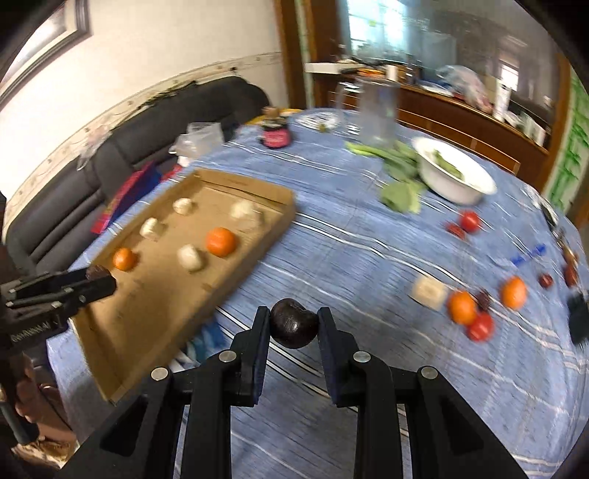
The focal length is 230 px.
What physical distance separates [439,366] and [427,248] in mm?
137

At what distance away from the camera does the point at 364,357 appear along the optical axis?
0.072 meters

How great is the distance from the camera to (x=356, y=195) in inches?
11.75

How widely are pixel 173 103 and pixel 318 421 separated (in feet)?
4.415

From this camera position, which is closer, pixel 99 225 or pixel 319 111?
pixel 319 111

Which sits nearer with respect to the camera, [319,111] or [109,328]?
[109,328]

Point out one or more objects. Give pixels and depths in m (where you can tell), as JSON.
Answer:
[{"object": "glass jug", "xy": [377, 112]}, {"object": "white bowl", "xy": [454, 177]}, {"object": "white block", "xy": [427, 292], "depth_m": 0.178}, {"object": "tray", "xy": [265, 220]}, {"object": "dark jar", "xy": [274, 136], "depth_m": 0.411}]

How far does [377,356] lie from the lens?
6.65 inches

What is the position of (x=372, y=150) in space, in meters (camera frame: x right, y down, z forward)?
(0.151, -0.191, 0.367)

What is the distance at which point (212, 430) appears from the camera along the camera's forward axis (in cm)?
4.2

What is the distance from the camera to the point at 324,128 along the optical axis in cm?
46.1

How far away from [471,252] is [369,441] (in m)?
0.277

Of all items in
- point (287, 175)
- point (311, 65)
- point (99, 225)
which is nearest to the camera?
point (287, 175)

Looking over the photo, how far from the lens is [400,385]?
6.0cm

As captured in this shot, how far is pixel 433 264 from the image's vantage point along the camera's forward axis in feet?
0.711

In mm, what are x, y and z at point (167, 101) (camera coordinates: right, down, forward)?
(-664, -820, 877)

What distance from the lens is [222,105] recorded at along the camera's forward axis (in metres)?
1.012

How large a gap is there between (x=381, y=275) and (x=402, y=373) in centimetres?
16.3
